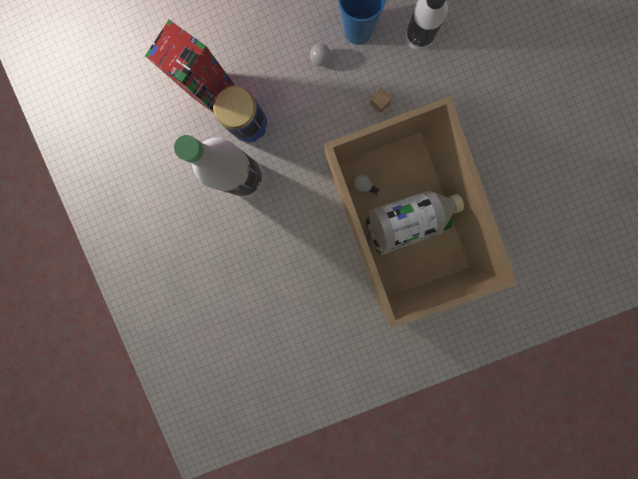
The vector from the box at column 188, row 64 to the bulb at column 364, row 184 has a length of 35.3 cm.
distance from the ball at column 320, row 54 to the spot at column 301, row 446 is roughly 158.4 cm
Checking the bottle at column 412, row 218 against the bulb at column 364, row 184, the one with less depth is the bottle.
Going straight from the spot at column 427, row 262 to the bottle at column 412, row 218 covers 18.3 cm.
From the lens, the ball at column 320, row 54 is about 69.0 cm away.
